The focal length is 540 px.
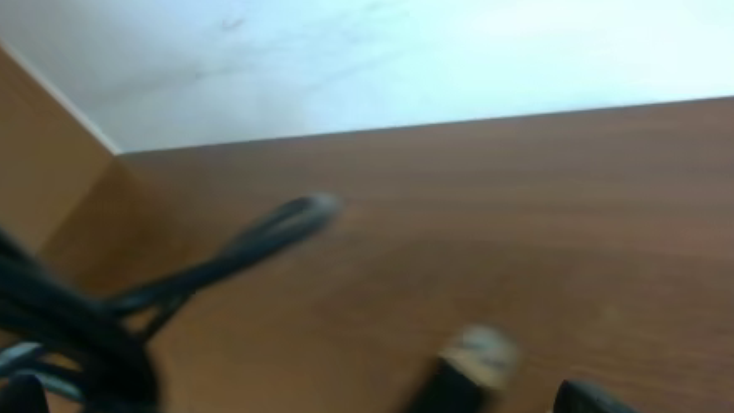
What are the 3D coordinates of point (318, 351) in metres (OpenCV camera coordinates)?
(-0.042, 0.122, 0.452)

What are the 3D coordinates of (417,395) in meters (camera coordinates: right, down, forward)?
(0.034, 0.132, 0.383)

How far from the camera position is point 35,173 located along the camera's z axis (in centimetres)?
88.7

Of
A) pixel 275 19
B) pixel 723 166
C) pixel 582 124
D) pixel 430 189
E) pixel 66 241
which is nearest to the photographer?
pixel 723 166

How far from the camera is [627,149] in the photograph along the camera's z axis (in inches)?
17.67

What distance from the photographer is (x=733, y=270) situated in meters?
0.35

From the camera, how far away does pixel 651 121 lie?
0.46 metres

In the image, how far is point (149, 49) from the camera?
69.7 centimetres

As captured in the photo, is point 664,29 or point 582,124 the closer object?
point 664,29

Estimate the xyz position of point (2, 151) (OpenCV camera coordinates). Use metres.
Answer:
(-0.612, -0.094, 0.842)

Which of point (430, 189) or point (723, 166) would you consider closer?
point (723, 166)

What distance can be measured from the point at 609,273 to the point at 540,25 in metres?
0.20

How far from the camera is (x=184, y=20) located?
2.053ft

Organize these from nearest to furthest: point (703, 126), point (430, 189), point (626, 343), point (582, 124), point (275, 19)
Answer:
point (626, 343)
point (703, 126)
point (582, 124)
point (430, 189)
point (275, 19)

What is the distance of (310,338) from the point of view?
46.7cm

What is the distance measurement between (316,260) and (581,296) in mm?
243

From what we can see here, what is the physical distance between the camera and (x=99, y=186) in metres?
0.95

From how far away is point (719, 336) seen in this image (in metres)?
0.33

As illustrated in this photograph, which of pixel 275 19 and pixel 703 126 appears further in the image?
pixel 275 19

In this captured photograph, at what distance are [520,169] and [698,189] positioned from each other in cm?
13.1

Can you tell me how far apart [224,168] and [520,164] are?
425mm

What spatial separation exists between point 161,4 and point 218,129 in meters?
0.21

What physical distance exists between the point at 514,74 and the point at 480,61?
31mm
